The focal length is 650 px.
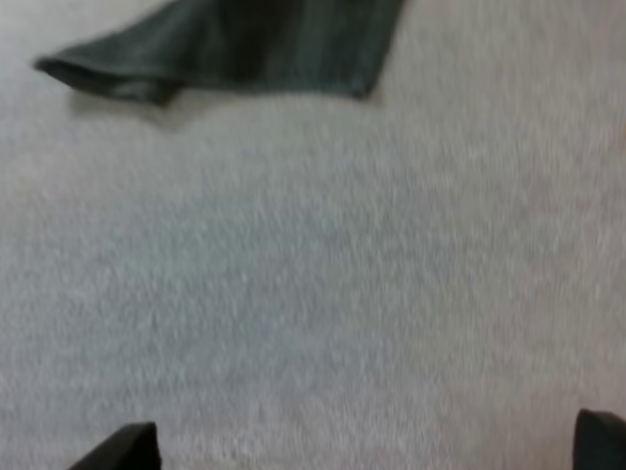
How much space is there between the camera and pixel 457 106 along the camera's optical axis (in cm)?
38.3

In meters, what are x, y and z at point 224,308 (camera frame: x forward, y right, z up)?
(0.367, -0.050, -0.041)

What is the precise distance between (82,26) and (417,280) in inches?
11.90

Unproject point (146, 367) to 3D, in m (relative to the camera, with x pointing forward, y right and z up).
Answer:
(0.362, -0.092, -0.074)

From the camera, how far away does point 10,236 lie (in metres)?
0.419

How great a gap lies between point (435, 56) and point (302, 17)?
9.1cm

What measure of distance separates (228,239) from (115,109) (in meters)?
0.129

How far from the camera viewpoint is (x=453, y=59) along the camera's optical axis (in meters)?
0.395

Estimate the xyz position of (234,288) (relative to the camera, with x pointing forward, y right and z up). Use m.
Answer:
(0.371, -0.045, -0.031)

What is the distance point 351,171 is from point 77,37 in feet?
0.750

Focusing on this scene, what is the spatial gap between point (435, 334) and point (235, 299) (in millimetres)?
113

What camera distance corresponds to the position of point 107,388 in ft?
1.183

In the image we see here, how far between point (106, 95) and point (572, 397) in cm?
33.6

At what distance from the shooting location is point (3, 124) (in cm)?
45.7

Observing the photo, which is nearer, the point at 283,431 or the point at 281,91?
the point at 283,431

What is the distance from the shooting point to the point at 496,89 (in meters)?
0.381

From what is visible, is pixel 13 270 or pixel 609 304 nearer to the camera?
pixel 609 304

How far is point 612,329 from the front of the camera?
317 mm

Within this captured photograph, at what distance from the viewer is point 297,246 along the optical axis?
1.221 feet

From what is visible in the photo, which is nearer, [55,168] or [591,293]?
[591,293]

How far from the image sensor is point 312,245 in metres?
0.370
